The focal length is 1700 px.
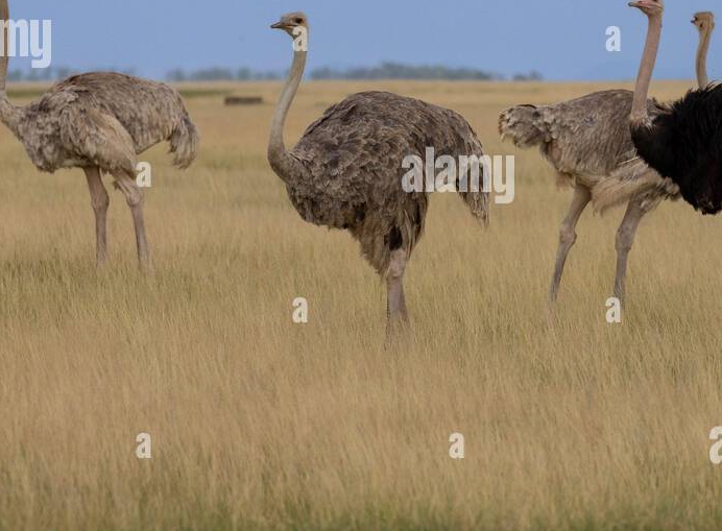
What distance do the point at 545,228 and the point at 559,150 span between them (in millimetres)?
5593

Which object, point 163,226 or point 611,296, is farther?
point 163,226

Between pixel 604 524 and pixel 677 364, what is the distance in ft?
9.94

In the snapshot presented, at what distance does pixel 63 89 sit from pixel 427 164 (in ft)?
18.9

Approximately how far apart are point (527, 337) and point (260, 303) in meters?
2.36

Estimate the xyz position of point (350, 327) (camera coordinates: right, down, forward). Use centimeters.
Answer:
(-7, 39, 1079)

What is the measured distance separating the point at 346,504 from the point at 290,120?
136ft

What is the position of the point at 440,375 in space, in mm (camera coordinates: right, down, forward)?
(416, 570, 8866)

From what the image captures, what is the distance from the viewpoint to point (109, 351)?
980 centimetres

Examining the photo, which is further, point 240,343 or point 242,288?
point 242,288

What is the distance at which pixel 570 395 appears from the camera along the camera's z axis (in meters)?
8.37

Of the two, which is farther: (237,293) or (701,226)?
(701,226)

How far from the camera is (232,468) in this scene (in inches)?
286

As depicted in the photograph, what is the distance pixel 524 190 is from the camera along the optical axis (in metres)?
22.8

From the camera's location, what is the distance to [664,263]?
14.0 m

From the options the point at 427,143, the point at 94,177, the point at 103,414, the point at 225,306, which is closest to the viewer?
the point at 103,414

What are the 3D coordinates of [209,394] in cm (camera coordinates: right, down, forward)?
(-76, 65, 861)

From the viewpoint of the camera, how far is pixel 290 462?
23.7 feet

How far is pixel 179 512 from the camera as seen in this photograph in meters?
6.60

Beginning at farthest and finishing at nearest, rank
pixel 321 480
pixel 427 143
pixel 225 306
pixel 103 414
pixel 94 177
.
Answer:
pixel 94 177 → pixel 225 306 → pixel 427 143 → pixel 103 414 → pixel 321 480

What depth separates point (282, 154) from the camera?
9379 millimetres

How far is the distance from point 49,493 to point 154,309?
4.73 meters

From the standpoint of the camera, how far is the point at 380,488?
6.80m
